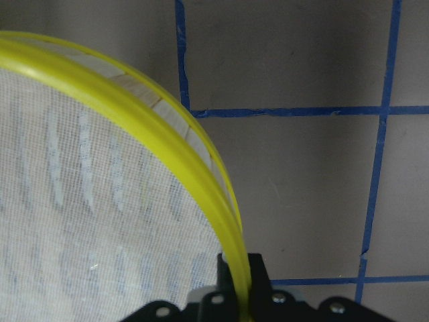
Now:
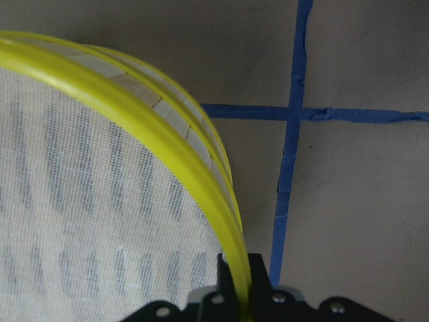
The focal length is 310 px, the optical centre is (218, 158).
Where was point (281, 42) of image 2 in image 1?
[170, 72]
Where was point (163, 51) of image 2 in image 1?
hidden
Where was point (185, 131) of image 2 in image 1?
moved
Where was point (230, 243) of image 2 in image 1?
moved
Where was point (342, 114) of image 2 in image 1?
[215, 113]
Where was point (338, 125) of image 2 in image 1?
[214, 120]
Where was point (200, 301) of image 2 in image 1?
on the gripper
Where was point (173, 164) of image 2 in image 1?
moved
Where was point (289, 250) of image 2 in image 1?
hidden
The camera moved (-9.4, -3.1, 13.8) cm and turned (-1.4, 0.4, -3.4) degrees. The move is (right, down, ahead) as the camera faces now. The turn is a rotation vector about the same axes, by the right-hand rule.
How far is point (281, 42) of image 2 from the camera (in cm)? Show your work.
Match in image 1: (170, 72)
Lens distortion: small
Corrected for the turn = (170, 72) rotated by (1.4, -0.4, 3.4) degrees = (173, 61)
Shift in x = 173 - 281 = -108 px
Pixels from centre = 173 - 218 = -45 px
Depth = (focal length · move right - pixels from centre · move ahead) / shift = (310 · (-9.4) - (-45) · 13.8) / (-108) = (-2914 - (-621)) / (-108) = -2293 / (-108) = 21.2 cm
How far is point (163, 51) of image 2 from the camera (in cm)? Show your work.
Match in image 1: hidden, so can't triangulate
Depth by eye ≈ 21.4 cm
